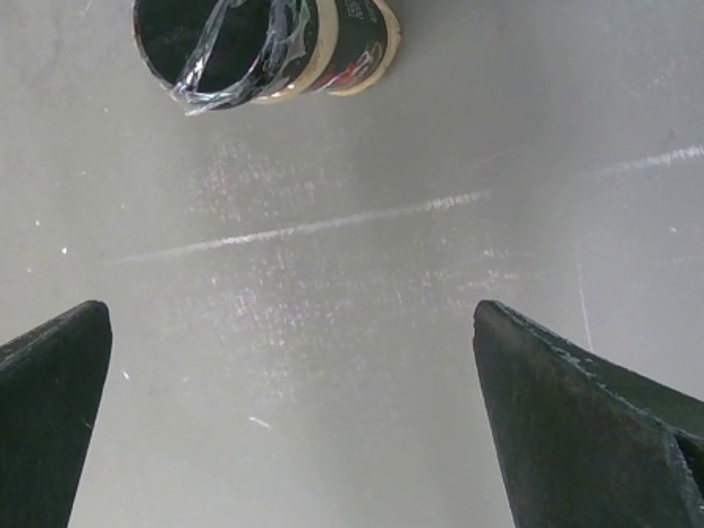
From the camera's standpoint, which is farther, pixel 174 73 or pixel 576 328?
pixel 576 328

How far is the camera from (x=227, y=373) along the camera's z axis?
0.979ft

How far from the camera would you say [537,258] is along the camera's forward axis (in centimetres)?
23.5

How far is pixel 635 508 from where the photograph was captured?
7.9cm

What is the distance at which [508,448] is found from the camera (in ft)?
0.42

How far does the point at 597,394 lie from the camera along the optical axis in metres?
0.09

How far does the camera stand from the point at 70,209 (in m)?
0.30

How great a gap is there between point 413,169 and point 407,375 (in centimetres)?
8.8

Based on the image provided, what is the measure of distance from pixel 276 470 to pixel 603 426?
24.4 cm

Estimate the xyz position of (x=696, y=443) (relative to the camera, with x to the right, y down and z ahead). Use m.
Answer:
(0.037, 0.019, 0.070)

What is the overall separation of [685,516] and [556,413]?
0.03 m

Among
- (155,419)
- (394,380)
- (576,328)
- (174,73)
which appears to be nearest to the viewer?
(174,73)

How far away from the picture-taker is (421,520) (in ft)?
0.94

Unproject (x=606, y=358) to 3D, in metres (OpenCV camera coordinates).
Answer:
(0.094, 0.035, 0.238)

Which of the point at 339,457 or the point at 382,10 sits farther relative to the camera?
the point at 339,457

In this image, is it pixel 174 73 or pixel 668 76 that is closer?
pixel 174 73

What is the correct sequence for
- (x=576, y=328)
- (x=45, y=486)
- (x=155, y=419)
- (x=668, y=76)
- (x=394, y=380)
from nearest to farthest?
(x=45, y=486) < (x=668, y=76) < (x=576, y=328) < (x=394, y=380) < (x=155, y=419)

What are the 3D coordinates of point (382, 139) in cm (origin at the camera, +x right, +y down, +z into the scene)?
(1.1, -4.8, 23.9)

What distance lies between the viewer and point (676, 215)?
0.22 meters

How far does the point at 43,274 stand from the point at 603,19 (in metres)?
0.28

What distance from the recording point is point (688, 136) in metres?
0.21

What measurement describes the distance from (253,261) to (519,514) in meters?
0.18

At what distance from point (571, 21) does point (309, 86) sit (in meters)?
0.10
